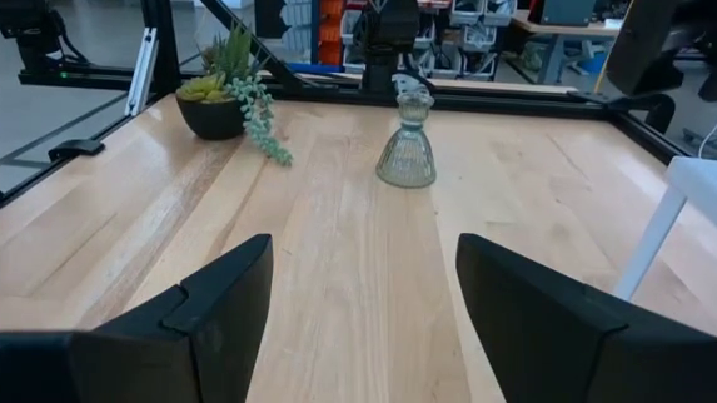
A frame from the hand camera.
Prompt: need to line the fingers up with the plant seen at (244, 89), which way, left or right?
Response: left

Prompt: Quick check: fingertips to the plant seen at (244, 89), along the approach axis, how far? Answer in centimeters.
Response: 43.2 centimeters

